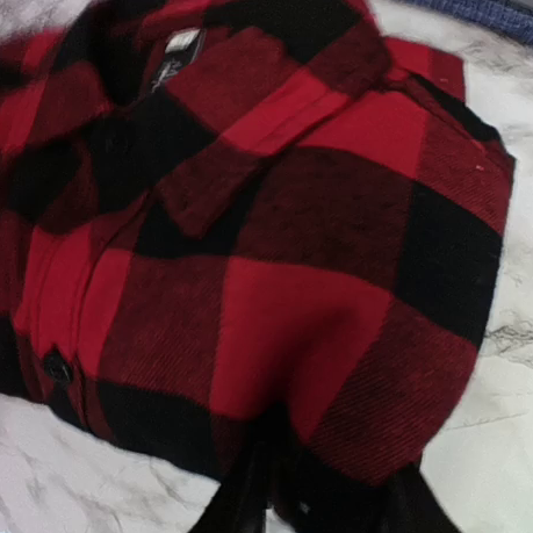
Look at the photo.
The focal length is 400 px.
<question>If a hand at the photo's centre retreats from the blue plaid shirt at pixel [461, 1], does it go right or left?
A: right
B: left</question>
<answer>B</answer>
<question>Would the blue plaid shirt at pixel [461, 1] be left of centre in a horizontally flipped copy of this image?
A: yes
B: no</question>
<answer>A</answer>
